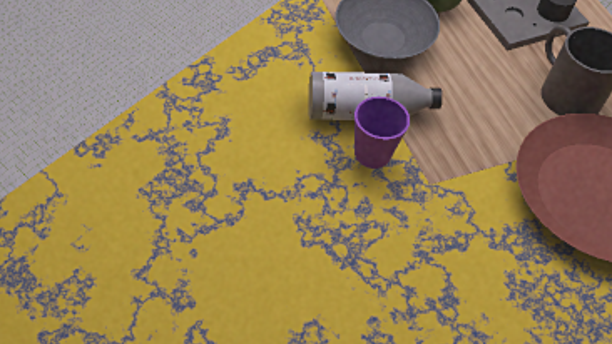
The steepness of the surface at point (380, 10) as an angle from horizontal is 34°.
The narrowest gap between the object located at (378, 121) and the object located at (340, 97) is 1.1 centimeters.
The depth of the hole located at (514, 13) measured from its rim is 0.7 centimeters.
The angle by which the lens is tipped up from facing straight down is 35°.
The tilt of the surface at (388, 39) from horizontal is 0°.
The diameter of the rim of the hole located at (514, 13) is 2.8 centimeters.
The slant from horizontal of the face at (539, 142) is 35°.
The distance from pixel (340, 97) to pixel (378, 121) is 5.9 centimeters.
